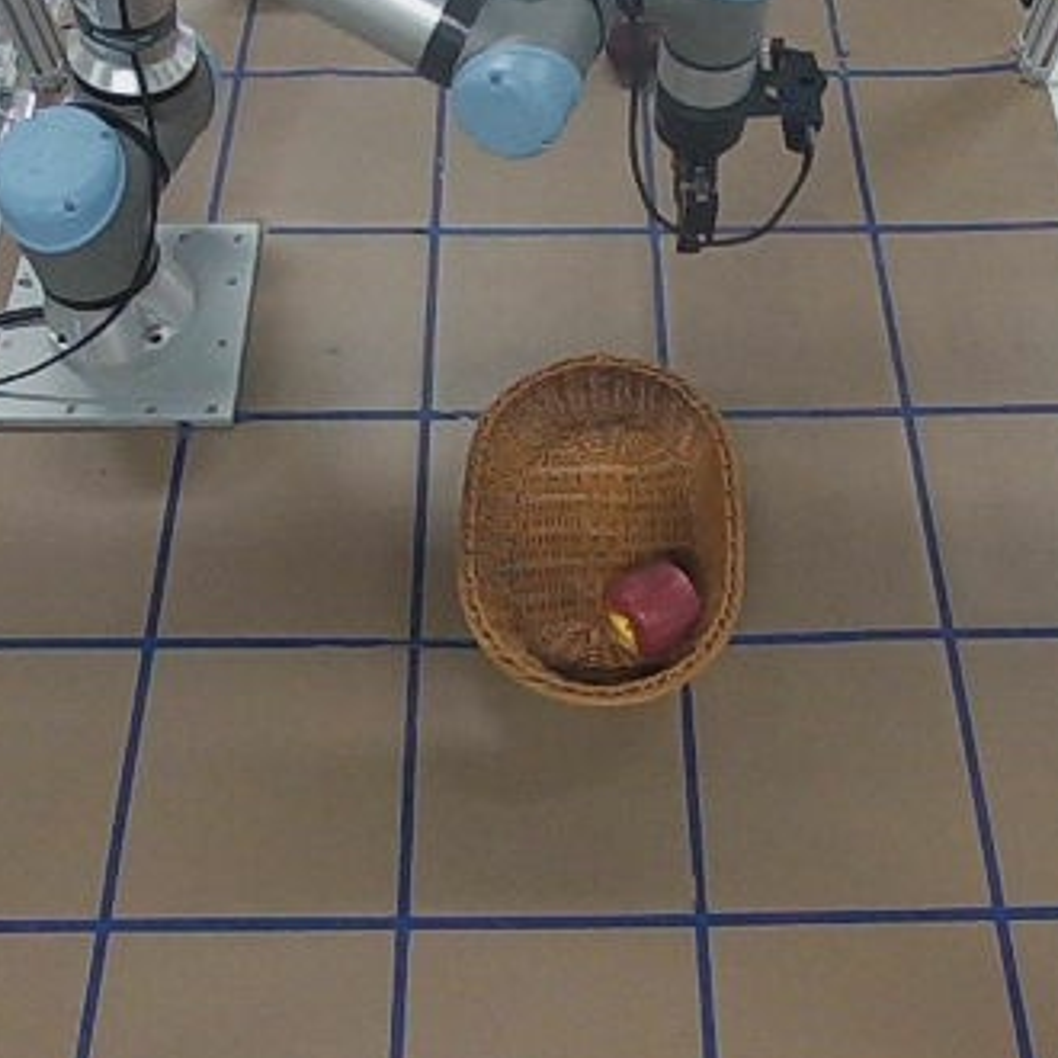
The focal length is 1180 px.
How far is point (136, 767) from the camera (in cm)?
100.9
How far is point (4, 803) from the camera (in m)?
0.995
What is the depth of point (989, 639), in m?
1.059
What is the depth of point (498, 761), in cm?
100.8
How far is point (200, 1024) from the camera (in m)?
0.911
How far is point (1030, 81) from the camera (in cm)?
139.7
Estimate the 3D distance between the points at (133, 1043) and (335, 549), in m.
0.437
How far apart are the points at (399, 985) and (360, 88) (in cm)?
99.5
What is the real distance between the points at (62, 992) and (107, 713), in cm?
22.4
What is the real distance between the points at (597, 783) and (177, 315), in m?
0.615
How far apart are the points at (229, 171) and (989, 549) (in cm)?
91.5
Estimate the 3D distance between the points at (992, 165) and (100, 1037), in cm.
124.0
